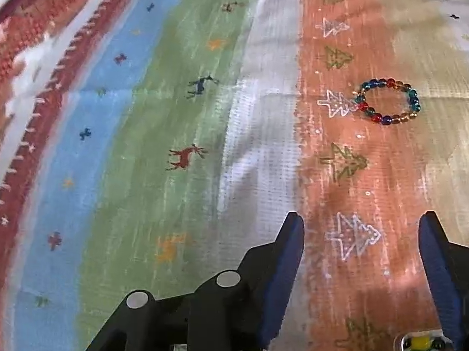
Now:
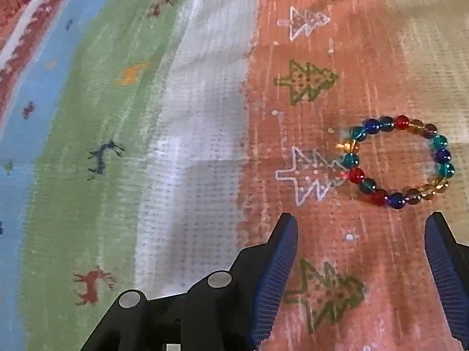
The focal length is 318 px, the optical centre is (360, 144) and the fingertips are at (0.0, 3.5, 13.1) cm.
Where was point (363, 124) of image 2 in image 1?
[368, 82]
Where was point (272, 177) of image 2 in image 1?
[315, 103]
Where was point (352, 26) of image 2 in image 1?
[362, 32]
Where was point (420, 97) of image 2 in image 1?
[402, 72]
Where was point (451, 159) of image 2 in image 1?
[418, 102]
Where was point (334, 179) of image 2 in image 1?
[351, 107]
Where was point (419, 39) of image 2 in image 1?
[404, 42]
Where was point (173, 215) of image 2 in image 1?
[253, 117]
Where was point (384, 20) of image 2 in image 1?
[382, 30]
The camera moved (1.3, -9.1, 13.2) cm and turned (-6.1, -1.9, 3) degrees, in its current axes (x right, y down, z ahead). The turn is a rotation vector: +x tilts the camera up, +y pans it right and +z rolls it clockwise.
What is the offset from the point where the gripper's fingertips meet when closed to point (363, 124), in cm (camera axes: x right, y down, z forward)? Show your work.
In image 1: (368, 82)
Lens distortion: small
With the camera's turn undone = (368, 82) rotated by (6.1, 1.9, -3) degrees = (375, 45)
Disparity in y = 45 − 124 = -79 px
Pixels from centre = 45 − 144 = -99 px
Depth = (focal length × move down − pixels from centre × move ahead) / disparity = (318 × (-9.1) − (-99) × 13.2) / (-79) = (-2893.8 − (-1306.8)) / (-79) = -1587 / (-79) = 20.1 cm
Right of the camera = (x − centre x) × depth / focal length = (363 − 360) × 20.1 / 318 = 0.2 cm
Down from the camera = (y − centre y) × depth / focal length = (124 − 144) × 20.1 / 318 = -1.3 cm
Offset = (right, down, depth) − fingertips = (0.2, -1.3, 20.1) − (0.0, 3.5, 13.1) = (0.2, -4.8, 7.0) cm
Between the fingers? no
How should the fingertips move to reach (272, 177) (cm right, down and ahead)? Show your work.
In image 1: (315, 103)
Lens distortion: small
With the camera's turn undone = (315, 103) rotated by (6.1, 1.9, -3) degrees = (322, 70)
Disparity in y = 70 − 177 = -107 px
Pixels from centre = 70 − 144 = -74 px
Depth = (focal length × move down − pixels from centre × move ahead) / disparity = (318 × (-9.1) − (-74) × 13.2) / (-107) = (-2893.8 − (-976.8)) / (-107) = -1917 / (-107) = 17.9 cm
Right of the camera ≈ -5.1 cm
Down from the camera ≈ 1.9 cm
Offset = (right, down, depth) − fingertips = (-5.1, 1.9, 17.9) − (0.0, 3.5, 13.1) = (-5.1, -1.6, 4.8) cm
Between the fingers? no
